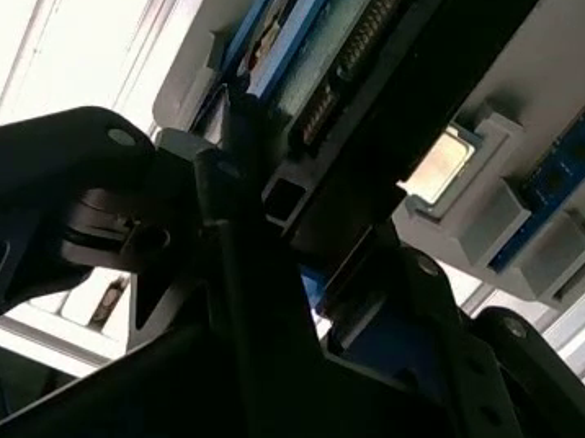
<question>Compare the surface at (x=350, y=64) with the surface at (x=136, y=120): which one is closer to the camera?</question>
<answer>The surface at (x=350, y=64)</answer>
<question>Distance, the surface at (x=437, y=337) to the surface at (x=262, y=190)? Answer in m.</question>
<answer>0.039m</answer>
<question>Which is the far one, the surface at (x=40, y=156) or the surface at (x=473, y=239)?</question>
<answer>The surface at (x=473, y=239)</answer>
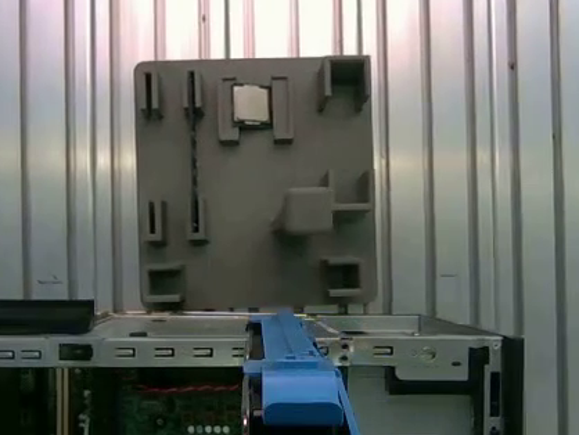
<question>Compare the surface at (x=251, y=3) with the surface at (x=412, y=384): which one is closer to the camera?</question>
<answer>The surface at (x=412, y=384)</answer>
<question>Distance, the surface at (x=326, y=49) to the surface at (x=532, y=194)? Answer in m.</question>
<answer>0.229m</answer>
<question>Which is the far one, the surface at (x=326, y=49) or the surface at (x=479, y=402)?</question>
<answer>The surface at (x=326, y=49)</answer>
